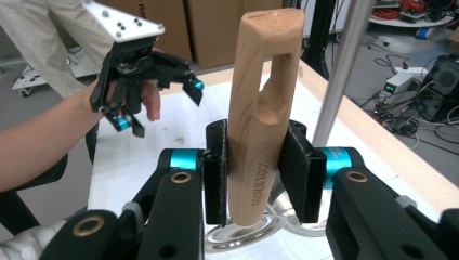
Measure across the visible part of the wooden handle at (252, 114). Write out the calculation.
True size: about 2.2 cm
Endpoints: (229, 111), (288, 120)
Size in the image = sqrt((288 - 229)^2 + (120 - 111)^2) = 60 px
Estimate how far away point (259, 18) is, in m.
0.07
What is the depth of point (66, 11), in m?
1.06
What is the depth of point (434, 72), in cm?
129.9
